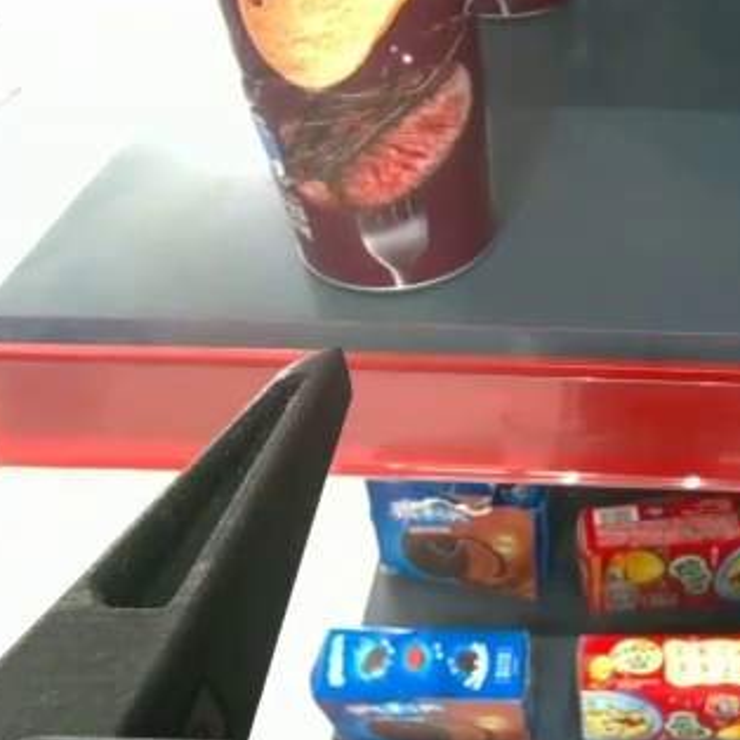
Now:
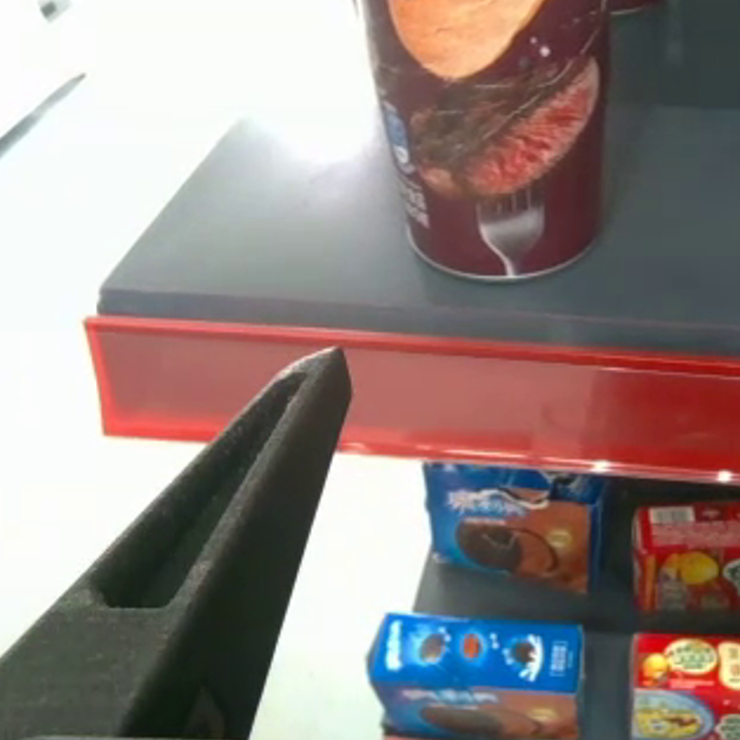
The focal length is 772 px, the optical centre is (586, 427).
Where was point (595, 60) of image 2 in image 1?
[463, 66]
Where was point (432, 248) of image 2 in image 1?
[319, 262]
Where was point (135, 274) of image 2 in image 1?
[14, 299]
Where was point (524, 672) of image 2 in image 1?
[469, 681]
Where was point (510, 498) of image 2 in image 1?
[452, 505]
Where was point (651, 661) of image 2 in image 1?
[597, 663]
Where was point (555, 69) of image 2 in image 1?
[420, 76]
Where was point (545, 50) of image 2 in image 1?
[407, 58]
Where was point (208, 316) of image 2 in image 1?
[89, 340]
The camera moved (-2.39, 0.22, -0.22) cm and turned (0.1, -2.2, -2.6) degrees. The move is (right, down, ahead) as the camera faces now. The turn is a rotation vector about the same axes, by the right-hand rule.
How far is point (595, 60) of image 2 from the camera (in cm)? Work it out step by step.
Same point in image 1: (463, 66)
Lens distortion: small
With the camera's turn undone = (463, 66) rotated by (-0.1, 2.2, 2.6) degrees = (510, 65)
Parallax in x = 510 - 595 = -85 px
Pixels from centre = 510 - 586 = -76 px
Depth = (focal length × move right - pixels from centre × move ahead) / parallax = (772 × (-2.39) - (-76) × (-0.22)) / (-85) = (-1845.08 - 16.72) / (-85) = -1861.8 / (-85) = 21.9 cm
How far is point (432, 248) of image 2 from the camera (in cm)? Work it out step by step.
Same point in image 1: (319, 262)
Lens distortion: small
With the camera's turn undone = (319, 262) rotated by (-0.1, 2.2, 2.6) degrees = (359, 254)
Parallax in x = 359 - 432 = -73 px
Pixels from centre = 359 - 586 = -227 px
Depth = (focal length × move right - pixels from centre × move ahead) / parallax = (772 × (-2.39) - (-227) × (-0.22)) / (-73) = (-1845.08 - 49.94) / (-73) = -1895.02 / (-73) = 26.0 cm
